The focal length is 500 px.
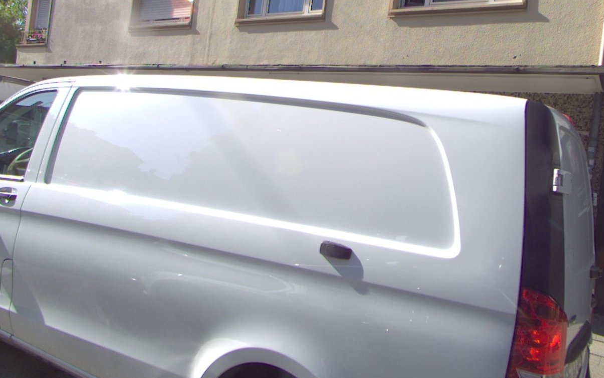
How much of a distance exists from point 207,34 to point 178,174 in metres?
9.48

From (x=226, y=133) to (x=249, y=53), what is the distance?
845 cm

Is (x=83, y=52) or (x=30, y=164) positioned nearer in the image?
(x=30, y=164)

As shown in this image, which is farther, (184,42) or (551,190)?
(184,42)

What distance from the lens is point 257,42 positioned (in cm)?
1028

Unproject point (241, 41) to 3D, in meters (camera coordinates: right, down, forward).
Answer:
(-1.25, -2.99, 10.52)

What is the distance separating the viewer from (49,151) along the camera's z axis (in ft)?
9.78

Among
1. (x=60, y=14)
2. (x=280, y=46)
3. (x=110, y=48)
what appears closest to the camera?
(x=280, y=46)

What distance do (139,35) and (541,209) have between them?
12.6 m

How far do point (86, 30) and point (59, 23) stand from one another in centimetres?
141

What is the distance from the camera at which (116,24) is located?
13.1 m

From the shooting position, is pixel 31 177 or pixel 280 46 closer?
pixel 31 177

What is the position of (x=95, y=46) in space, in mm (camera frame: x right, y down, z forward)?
(-5447, -3648, 13627)

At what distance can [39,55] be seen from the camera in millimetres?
15284

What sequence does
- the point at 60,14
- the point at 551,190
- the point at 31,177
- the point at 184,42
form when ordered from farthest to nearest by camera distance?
the point at 60,14, the point at 184,42, the point at 31,177, the point at 551,190

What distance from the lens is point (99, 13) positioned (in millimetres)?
13614

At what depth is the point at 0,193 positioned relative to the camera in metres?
3.12

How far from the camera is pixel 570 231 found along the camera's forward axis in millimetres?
1498

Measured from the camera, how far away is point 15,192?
3.02 metres

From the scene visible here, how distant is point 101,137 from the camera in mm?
2764

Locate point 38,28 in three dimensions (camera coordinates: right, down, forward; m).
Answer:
(-8.04, -4.75, 15.89)

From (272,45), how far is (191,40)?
243cm

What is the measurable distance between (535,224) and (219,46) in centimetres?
1024
